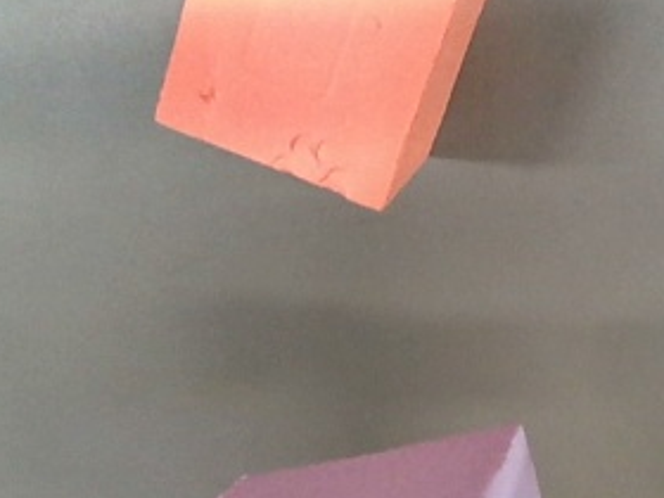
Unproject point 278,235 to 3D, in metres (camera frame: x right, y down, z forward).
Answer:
(-0.016, -0.004, 0.295)

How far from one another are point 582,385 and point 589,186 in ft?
0.209

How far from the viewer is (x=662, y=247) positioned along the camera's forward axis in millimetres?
260

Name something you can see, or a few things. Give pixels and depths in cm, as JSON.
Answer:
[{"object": "orange cube", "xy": [323, 46], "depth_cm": 21.3}]

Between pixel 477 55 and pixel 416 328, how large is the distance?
8.8 cm

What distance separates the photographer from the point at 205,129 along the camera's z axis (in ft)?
0.752

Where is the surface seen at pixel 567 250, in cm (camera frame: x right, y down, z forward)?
(7.0, 0.0, 26.9)

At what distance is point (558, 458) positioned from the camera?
0.291 meters

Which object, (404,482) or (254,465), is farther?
(254,465)

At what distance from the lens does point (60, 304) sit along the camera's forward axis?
32.8 cm

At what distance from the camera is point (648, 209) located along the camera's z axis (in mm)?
258

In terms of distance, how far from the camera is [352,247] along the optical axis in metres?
0.289

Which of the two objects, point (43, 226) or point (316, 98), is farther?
point (43, 226)

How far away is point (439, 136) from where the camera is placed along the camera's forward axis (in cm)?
26.9

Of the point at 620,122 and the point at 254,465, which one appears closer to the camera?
the point at 620,122

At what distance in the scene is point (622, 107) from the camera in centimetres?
25.1

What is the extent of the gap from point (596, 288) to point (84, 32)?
0.177 m

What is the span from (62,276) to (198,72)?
12.6 centimetres
